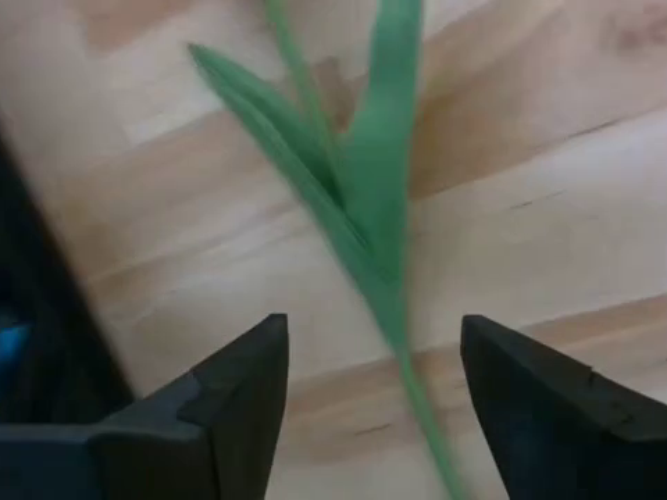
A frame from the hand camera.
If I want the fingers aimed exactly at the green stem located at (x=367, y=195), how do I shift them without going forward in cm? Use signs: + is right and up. (-0.2, 2.9)
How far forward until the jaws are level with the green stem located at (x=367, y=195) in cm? 2.1
